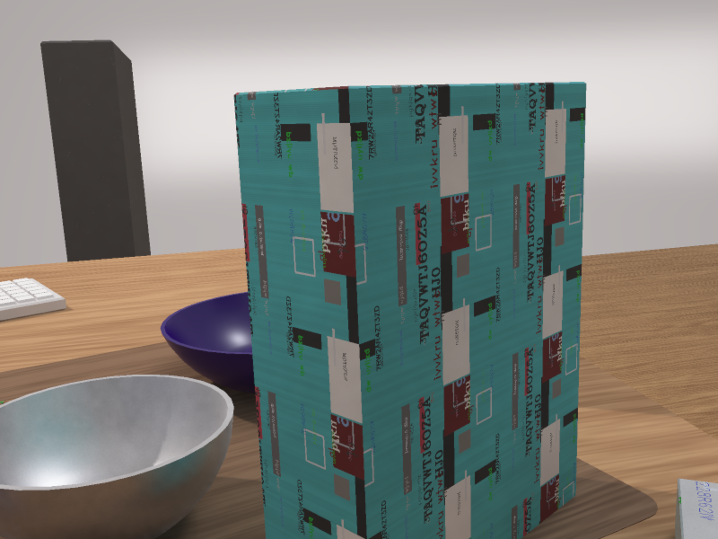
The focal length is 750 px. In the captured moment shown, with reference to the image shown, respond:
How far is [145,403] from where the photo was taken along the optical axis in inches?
17.05

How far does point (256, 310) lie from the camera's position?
294 millimetres

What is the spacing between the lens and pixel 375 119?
249 millimetres

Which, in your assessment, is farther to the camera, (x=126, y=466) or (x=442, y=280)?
(x=126, y=466)

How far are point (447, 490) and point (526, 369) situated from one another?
6.8cm

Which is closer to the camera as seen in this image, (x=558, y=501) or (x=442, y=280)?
(x=442, y=280)

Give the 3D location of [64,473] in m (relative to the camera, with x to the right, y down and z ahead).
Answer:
(-0.160, 0.111, 0.410)

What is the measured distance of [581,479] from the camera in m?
0.409

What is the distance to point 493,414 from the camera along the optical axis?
323 mm

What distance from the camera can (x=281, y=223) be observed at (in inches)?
10.77

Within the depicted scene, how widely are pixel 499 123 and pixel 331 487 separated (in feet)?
0.509

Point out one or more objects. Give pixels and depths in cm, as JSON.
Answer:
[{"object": "box", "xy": [414, 305], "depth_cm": 27.5}, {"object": "bowl", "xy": [107, 447], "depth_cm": 42.5}]

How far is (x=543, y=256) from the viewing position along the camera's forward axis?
0.337 metres

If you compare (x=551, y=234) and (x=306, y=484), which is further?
(x=551, y=234)

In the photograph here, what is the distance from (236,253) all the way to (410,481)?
0.820 m

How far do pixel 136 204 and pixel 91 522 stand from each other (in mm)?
1361

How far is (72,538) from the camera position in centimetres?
32.1

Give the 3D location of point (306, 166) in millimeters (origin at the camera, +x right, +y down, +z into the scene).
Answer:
(-18, -35, 259)
